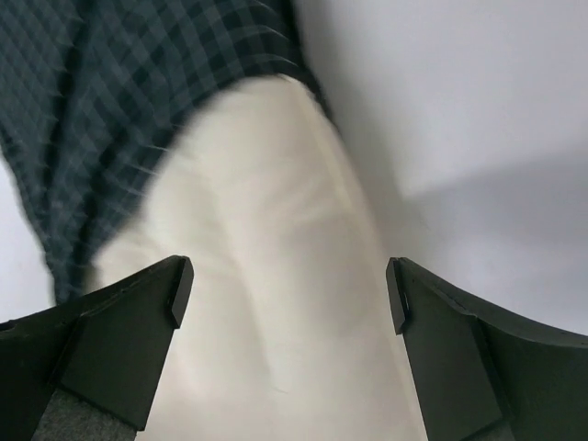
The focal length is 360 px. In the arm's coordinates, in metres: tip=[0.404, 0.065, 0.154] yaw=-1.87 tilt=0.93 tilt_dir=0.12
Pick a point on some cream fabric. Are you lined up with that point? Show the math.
Cream fabric: pixel (287, 353)
Where the gripper would land if lowered straight down: (344, 247)
Offset right in the image: about -0.030 m
Offset up in the image: about -0.063 m
Image right, in the arm's axes = (cos(yaw), sin(yaw)) = (cos(-1.87), sin(-1.87)) = (-0.295, -0.956)
Image up, in the arm's axes = (-sin(yaw), cos(yaw)) = (0.956, -0.295)
Move = offset right * image right + offset up * image up = -0.030 * (-0.295, -0.956) + (-0.063) * (0.956, -0.295) = (-0.051, 0.047) m
Goal = tip + move = (0.404, 0.065) + (-0.051, 0.047) = (0.353, 0.112) m
Length of the move = sqrt((-0.051)^2 + 0.047^2) = 0.069 m
Lined up (within 0.02 m)? 0.069 >= 0.02, so no
